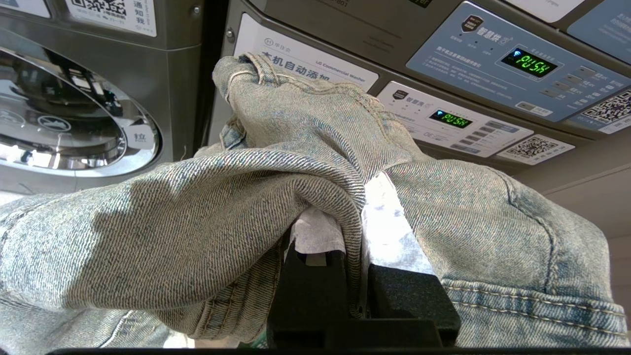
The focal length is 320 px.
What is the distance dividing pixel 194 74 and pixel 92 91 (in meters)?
0.18

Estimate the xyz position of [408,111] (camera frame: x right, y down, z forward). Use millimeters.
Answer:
(143, -106, 502)

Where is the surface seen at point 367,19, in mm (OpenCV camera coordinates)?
(56, -181, 363)

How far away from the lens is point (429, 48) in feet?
1.28

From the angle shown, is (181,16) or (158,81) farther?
(158,81)

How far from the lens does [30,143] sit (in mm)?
708

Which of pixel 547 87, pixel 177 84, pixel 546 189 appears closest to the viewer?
pixel 547 87

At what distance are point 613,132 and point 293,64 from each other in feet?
1.81

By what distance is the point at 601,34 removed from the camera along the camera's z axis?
1.180 ft

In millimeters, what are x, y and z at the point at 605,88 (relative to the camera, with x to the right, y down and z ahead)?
(397, -125, 441)

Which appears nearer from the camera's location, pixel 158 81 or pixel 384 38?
pixel 384 38

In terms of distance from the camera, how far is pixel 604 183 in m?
0.68

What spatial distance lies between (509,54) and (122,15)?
1.605 feet

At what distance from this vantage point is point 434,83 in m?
0.44

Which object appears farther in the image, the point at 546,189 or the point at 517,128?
the point at 546,189

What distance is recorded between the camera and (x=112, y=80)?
0.52 m

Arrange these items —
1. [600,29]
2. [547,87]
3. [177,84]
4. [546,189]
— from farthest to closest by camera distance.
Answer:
1. [546,189]
2. [177,84]
3. [547,87]
4. [600,29]

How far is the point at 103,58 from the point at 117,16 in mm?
99

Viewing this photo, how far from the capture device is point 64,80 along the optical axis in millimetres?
528

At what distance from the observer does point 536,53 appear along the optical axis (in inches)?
15.22

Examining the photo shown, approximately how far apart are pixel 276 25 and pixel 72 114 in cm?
49.2

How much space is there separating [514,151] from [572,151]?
0.391 ft

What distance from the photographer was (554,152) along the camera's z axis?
62.0 cm
